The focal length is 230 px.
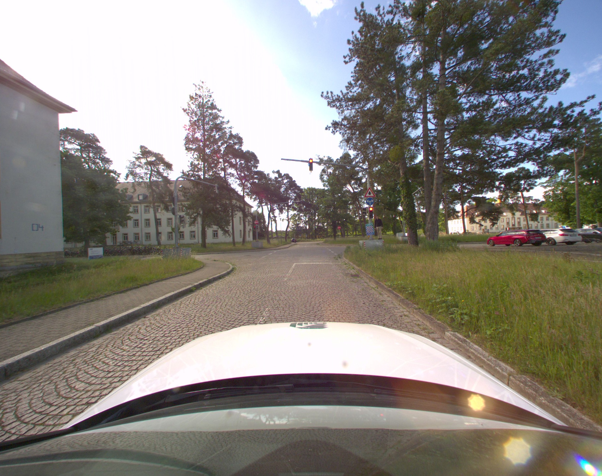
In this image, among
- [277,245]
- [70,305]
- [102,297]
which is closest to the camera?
[70,305]

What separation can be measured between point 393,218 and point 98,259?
44524mm

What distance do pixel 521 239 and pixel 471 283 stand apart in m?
20.6

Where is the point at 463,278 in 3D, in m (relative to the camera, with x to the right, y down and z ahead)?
(3.31, 0.87, 4.71)

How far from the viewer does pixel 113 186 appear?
96.6 feet

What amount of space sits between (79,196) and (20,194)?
14.0 metres

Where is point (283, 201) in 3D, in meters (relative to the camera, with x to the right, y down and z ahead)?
(-3.71, -6.05, 38.81)

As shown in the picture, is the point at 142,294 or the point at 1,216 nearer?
the point at 142,294

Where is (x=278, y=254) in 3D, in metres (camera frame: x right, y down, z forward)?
(-2.59, 1.67, 21.45)

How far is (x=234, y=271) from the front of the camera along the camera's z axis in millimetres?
11807

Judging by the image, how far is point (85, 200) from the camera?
26112 millimetres

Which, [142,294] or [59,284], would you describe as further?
[59,284]

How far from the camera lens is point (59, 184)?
17.1m

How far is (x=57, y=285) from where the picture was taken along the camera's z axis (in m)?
6.82

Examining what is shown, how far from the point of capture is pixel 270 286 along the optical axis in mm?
6905

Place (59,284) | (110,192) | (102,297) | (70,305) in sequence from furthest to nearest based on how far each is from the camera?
(110,192) → (59,284) → (102,297) → (70,305)

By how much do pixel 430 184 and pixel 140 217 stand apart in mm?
65313

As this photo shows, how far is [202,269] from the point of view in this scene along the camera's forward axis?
1199 cm

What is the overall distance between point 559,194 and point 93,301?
121 m

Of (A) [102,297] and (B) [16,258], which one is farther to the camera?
(B) [16,258]

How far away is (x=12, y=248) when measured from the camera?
46.8 ft

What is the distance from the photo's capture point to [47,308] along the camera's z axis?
489cm

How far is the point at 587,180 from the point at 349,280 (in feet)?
278
